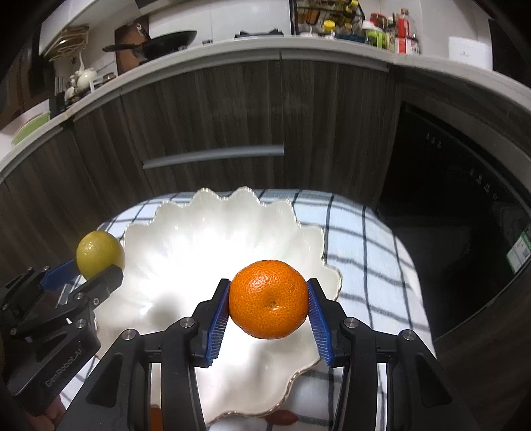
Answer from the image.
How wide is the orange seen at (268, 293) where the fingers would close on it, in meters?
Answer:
0.041
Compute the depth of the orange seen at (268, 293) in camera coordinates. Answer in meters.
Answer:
0.097
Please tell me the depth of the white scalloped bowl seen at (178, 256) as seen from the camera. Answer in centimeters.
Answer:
27.4
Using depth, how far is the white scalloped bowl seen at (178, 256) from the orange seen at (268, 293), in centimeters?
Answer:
22.0
